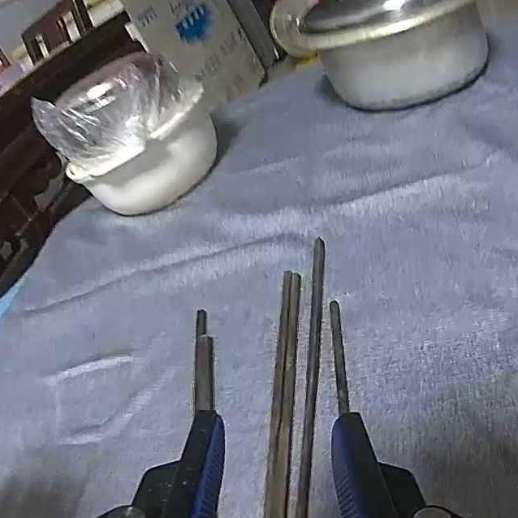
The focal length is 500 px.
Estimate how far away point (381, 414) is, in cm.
24.2
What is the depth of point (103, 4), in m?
1.420
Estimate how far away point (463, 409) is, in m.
0.222
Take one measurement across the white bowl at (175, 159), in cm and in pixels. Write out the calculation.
Physical size ≈ 14.7 cm
Opposite edges: (94, 195), (216, 140)
Size in the image = √((216 - 94)² + (195 - 140)²) = 134 px
